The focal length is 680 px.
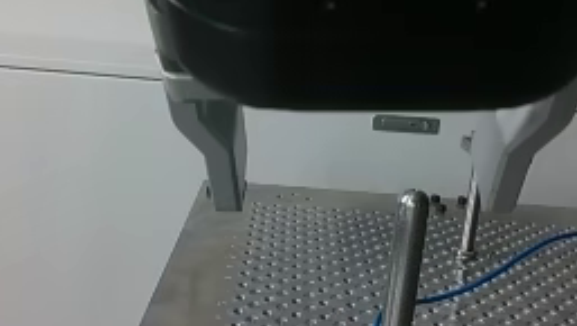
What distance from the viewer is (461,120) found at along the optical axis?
113.9 centimetres

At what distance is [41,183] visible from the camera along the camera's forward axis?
1238 millimetres

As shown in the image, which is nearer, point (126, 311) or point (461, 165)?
point (461, 165)

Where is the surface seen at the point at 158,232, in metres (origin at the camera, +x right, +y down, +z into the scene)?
(-0.239, 0.128, 1.264)

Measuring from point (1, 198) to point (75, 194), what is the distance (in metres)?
0.13

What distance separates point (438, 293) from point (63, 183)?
34.77 inches

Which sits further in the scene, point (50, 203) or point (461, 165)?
point (50, 203)

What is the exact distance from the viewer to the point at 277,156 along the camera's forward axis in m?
1.18

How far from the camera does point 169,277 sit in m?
0.51

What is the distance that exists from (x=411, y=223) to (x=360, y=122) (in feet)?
2.99

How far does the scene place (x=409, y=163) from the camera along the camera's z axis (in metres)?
1.16

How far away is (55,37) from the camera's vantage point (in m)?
1.25

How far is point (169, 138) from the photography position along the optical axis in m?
1.19

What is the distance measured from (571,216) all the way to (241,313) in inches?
16.57

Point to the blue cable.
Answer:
(539, 246)

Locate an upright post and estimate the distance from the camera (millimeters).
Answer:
(405, 286), 252 millimeters

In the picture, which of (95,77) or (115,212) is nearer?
(95,77)

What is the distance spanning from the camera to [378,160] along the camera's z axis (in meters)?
1.17

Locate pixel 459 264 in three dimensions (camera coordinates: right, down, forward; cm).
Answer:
(14.5, 8.6, 57.7)
